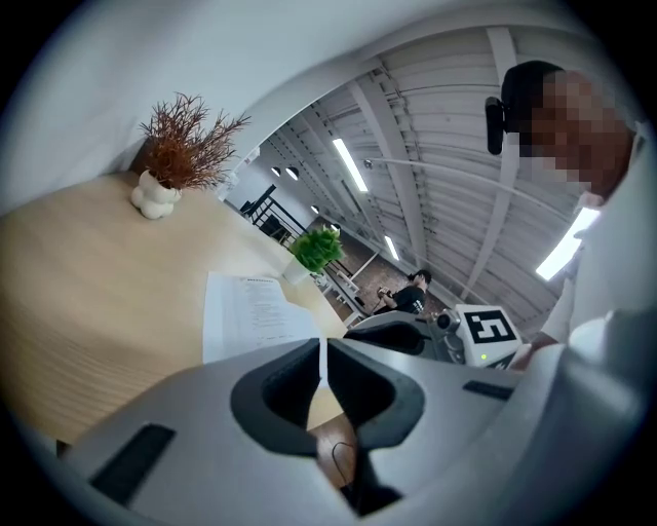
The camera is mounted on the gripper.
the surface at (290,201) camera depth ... 5.2 m
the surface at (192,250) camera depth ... 0.3 m
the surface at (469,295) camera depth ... 3.1 m
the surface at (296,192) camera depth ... 5.2 m
